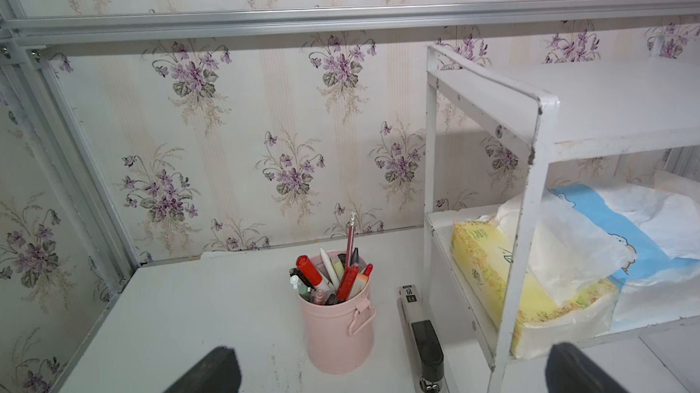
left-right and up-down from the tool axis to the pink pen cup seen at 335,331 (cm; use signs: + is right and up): [-7, -24]
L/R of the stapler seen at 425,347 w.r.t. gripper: right
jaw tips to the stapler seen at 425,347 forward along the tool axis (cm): 19
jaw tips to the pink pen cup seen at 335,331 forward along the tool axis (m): 0.20
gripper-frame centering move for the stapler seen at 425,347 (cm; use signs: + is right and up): [4, -25]
